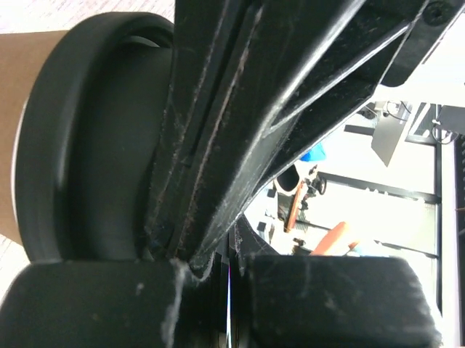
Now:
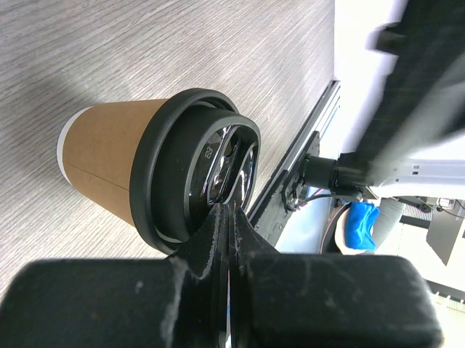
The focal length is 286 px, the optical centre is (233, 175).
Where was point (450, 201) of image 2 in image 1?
[396, 104]
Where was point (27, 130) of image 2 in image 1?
out of view
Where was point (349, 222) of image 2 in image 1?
hidden
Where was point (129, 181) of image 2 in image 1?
moved
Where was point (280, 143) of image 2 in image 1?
hidden
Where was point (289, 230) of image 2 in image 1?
hidden
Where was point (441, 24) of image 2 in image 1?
moved
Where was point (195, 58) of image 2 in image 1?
out of view
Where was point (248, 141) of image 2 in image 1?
moved
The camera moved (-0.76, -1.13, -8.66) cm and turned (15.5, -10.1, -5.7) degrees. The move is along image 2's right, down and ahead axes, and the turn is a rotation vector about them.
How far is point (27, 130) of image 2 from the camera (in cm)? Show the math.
Same point in image 1: out of view, so can't triangulate
Depth ≈ 15.6 cm
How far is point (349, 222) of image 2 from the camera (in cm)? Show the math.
Same point in image 1: hidden, so can't triangulate
Depth ≈ 94.3 cm
